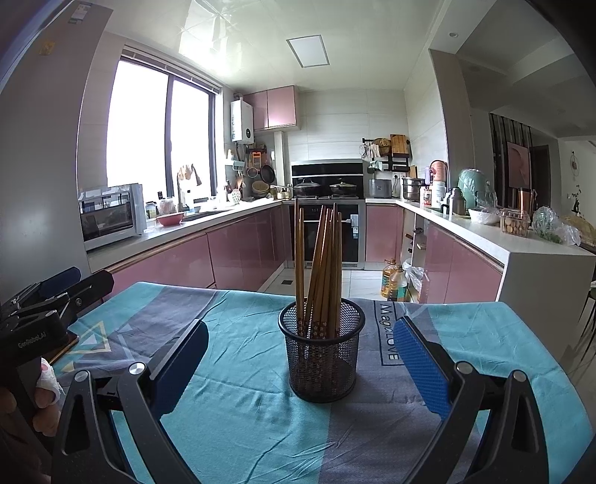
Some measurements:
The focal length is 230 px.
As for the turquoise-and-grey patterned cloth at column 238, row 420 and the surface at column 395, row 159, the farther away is the surface at column 395, row 159.
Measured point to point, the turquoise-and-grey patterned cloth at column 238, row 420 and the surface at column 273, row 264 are 212 cm apart.
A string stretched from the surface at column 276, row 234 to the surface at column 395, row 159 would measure 170 cm.
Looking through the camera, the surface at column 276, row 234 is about 236 cm away.
